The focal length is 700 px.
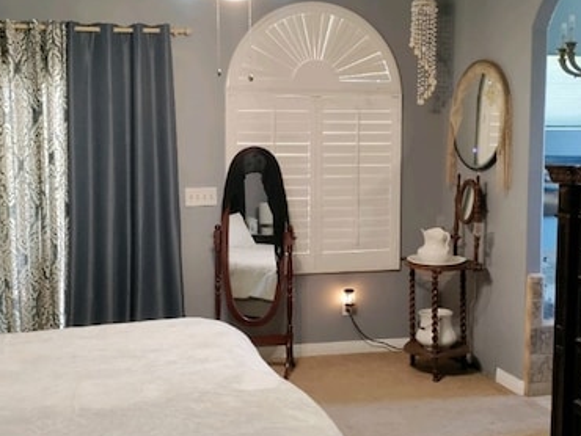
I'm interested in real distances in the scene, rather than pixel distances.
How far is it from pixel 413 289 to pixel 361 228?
533mm

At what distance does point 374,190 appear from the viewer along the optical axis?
4729mm

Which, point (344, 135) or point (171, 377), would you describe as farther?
point (344, 135)

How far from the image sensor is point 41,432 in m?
1.98

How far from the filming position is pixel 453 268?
4.22 m

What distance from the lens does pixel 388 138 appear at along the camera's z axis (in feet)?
15.5

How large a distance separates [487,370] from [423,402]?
0.68 metres

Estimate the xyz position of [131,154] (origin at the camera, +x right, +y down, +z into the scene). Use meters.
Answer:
(-0.96, -0.38, 4.16)

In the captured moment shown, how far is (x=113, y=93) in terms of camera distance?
13.5 ft

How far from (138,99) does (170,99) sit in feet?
0.62

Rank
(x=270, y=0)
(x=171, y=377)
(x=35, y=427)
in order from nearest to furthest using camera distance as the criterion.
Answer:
(x=35, y=427)
(x=171, y=377)
(x=270, y=0)

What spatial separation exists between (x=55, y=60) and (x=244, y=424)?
2796 millimetres

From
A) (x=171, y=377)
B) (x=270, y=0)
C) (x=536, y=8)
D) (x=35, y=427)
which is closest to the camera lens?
(x=35, y=427)

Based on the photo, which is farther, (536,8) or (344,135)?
(344,135)

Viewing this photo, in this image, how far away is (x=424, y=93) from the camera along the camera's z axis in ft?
14.9

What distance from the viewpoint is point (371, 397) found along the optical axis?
397 cm

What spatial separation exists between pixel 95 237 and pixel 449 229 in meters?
2.30

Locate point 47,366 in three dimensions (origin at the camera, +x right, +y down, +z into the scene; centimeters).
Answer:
(-90, 55, 259)

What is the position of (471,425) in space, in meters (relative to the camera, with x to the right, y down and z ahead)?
(0.92, 1.05, 3.58)

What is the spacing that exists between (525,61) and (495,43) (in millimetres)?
353

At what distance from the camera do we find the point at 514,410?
3.80 meters

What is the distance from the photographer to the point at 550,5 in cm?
373
